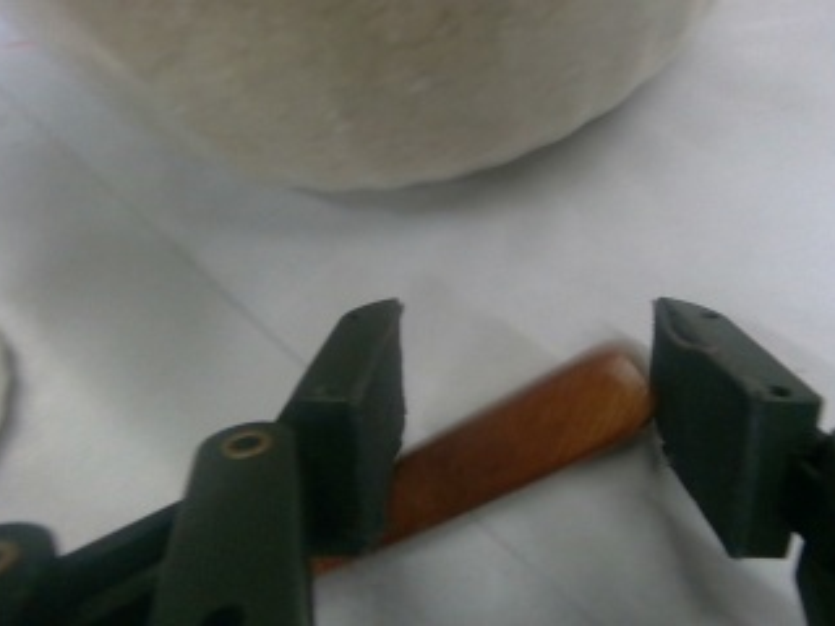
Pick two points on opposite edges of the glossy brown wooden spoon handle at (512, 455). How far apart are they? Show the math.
Actual size ≈ 1.5 cm
Edges: (487, 410), (527, 483)
Size in pixels = sqrt((527 - 487)^2 + (483 - 410)^2) = 83 px
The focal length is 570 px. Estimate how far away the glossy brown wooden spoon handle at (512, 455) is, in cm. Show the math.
Distance from the camera = focal length * actual size / size in pixels = 570 * 1.5 / 83 = 10.3 cm
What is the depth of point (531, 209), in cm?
13.2
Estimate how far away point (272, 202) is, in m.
0.144
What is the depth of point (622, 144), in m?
0.136
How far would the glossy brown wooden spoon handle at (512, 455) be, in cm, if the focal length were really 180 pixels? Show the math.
Distance from the camera = focal length * actual size / size in pixels = 180 * 1.5 / 83 = 3.3 cm
